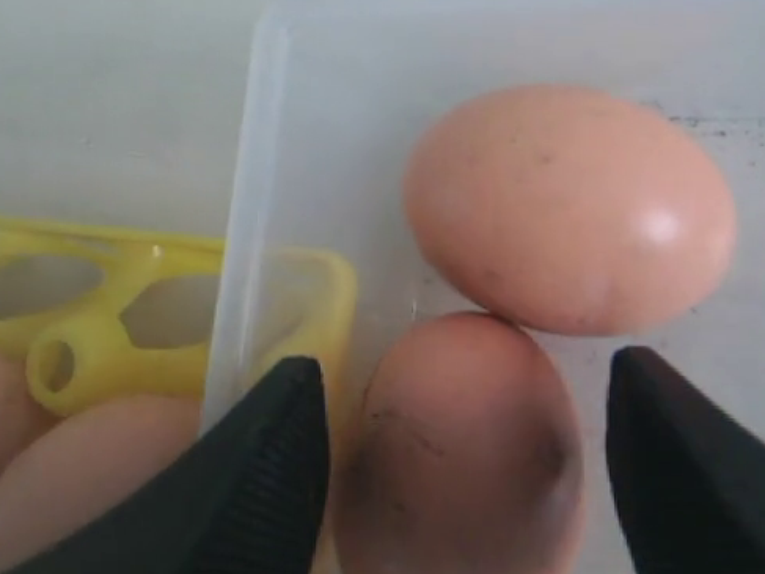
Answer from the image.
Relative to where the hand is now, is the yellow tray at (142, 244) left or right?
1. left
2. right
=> 1. left
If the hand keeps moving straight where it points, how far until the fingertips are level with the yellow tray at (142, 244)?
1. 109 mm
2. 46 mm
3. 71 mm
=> 2. 46 mm
